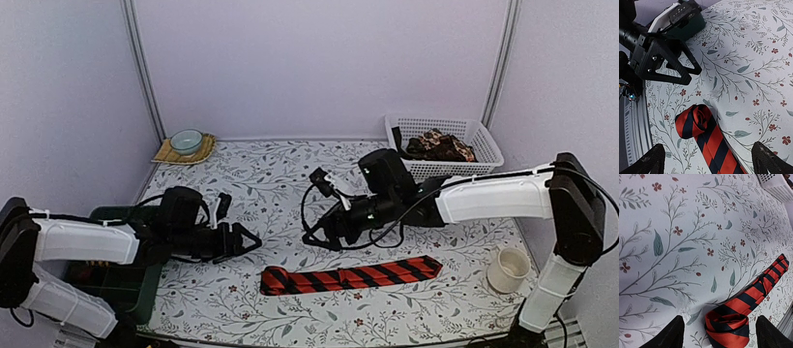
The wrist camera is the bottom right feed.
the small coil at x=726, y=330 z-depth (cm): 14.0
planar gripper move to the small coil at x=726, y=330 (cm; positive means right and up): (+0.8, -5.5)
